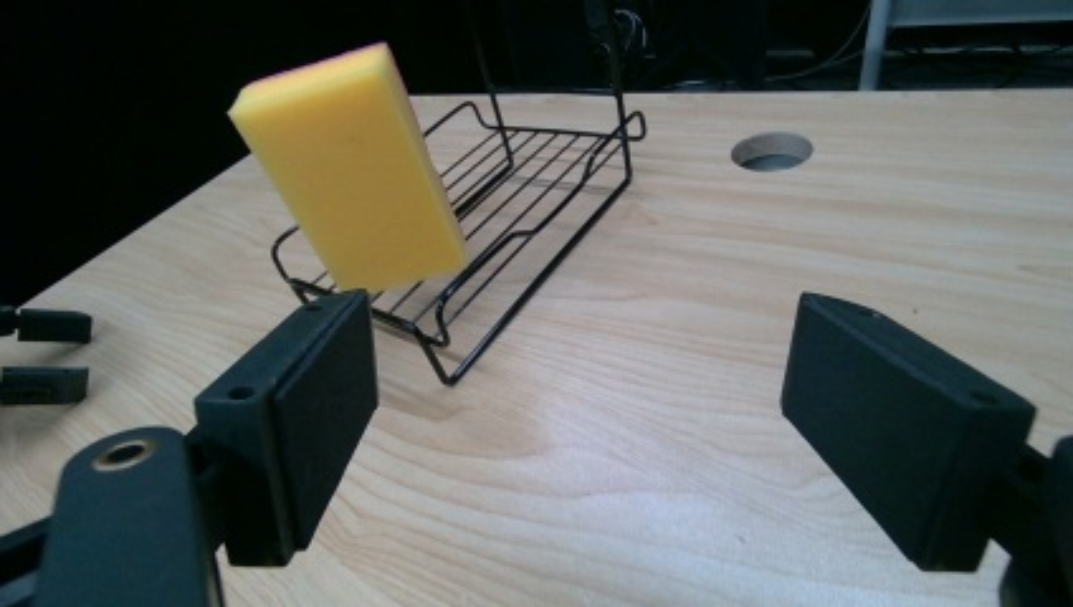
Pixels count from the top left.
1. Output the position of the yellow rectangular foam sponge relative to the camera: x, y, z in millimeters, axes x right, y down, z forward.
(-90, -78, 231)
